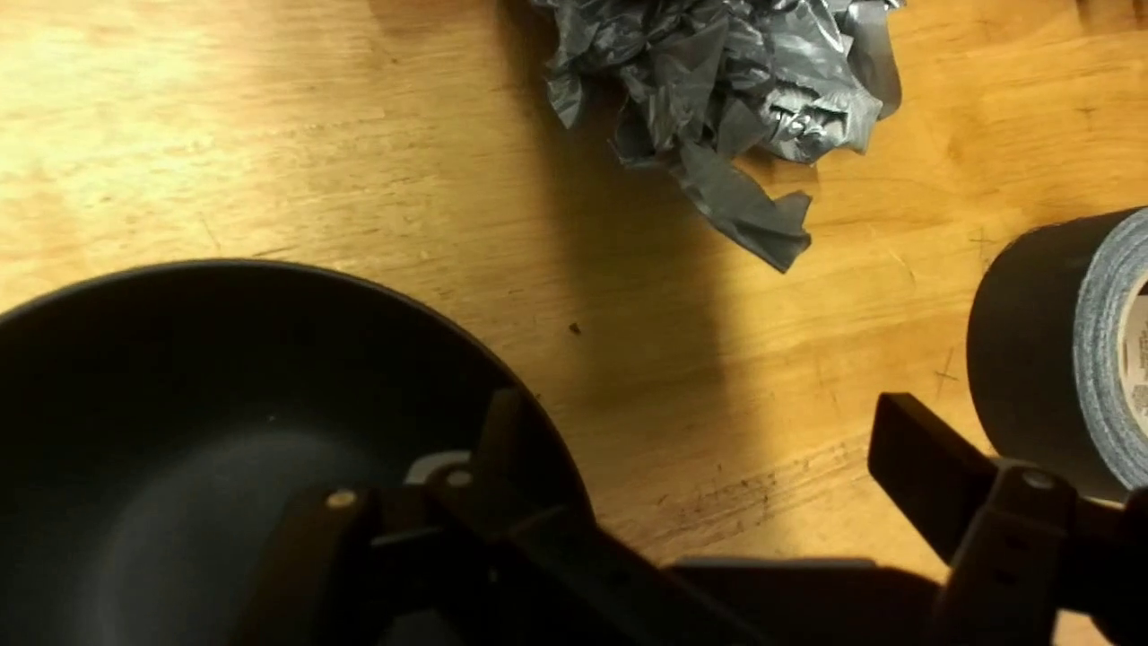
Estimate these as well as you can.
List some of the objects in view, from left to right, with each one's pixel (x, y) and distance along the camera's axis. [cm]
black bowl: [159, 424], 18.1 cm
crumpled silver tape: [706, 82], 19.4 cm
black tape roll: [1048, 316], 26.5 cm

